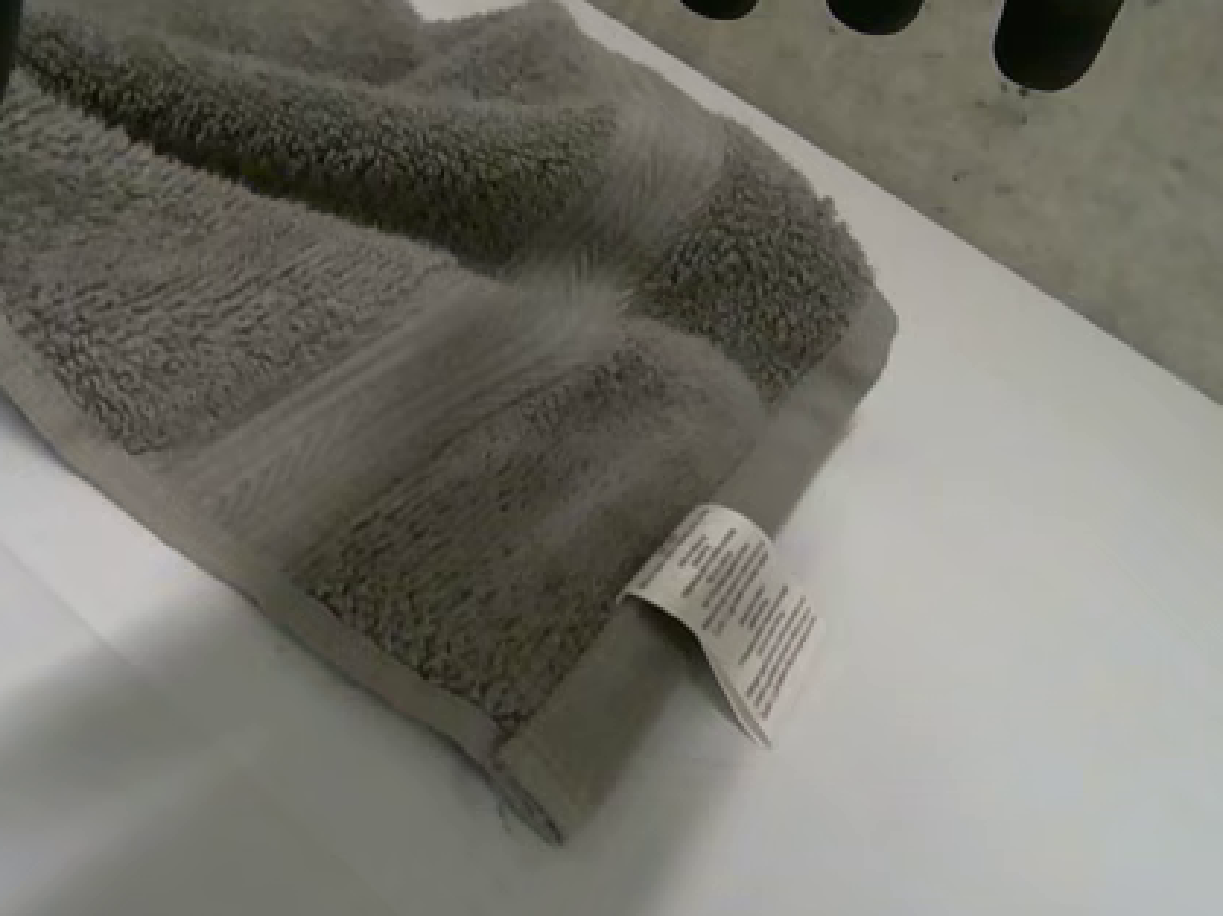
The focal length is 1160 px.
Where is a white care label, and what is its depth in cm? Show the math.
Pixel: (734, 616)
Opposite edges: (672, 538), (799, 683)
Span in pixels = sqrt((799 - 672)^2 + (683 - 538)^2) = 193 px
True span ≈ 4.0 cm
Depth = focal length * true span / span in pixels = 1160 * 4.0 / 193 = 24.0 cm
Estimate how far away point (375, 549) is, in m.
0.210
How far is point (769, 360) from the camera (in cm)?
31.6
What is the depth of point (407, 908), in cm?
16.5
